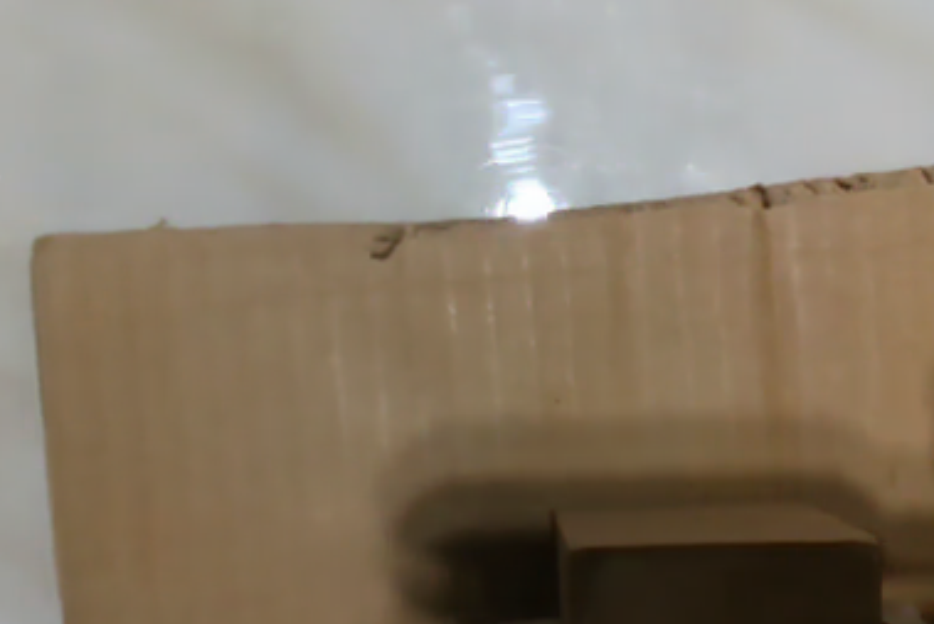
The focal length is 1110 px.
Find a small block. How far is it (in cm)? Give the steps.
Location: (715, 600)
Opposite edges: (562, 602), (880, 592)
Apparent size = sqrt((880 - 562)^2 + (602 - 592)^2) = 318 px
Actual size: about 4.5 cm
Distance = focal length * actual size / apparent size = 1110 * 4.5 / 318 = 15.7 cm
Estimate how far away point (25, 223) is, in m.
0.23
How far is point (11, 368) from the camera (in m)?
0.23
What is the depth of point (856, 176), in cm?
23.1
